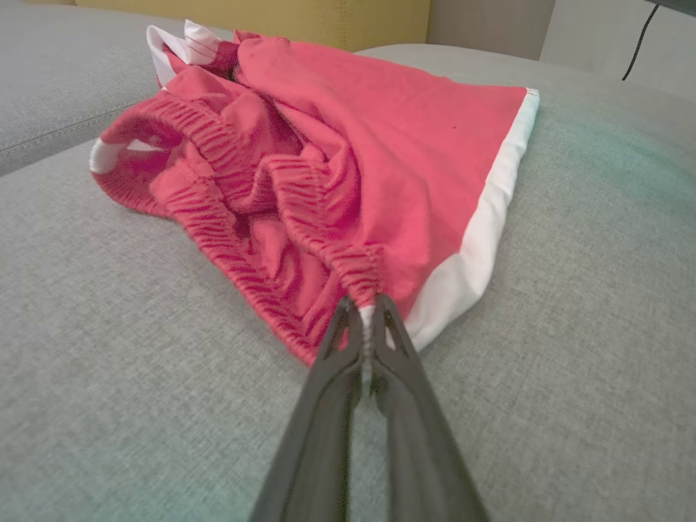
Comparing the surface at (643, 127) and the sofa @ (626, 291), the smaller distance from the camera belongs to the sofa @ (626, 291).
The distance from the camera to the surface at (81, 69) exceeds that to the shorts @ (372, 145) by 320 mm.
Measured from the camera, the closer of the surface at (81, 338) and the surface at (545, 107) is the surface at (81, 338).
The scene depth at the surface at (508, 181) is 182 mm.
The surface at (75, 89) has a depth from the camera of 433 mm.
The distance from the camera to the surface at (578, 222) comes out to 177 mm.
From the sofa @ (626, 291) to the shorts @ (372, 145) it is 126 mm.
